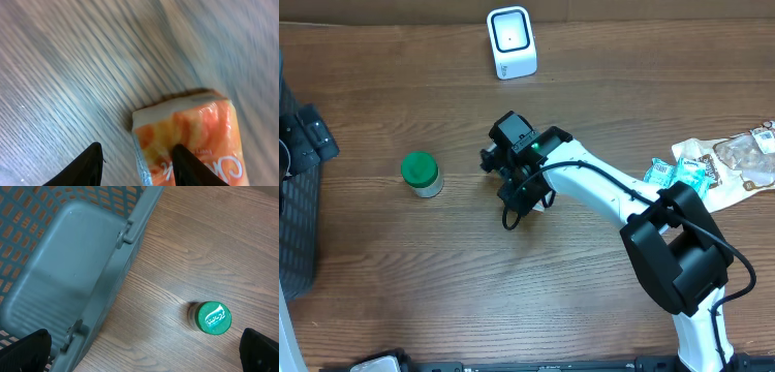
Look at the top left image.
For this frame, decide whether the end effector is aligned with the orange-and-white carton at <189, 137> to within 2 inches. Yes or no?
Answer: yes
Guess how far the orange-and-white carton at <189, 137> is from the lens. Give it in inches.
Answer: 3.6 inches
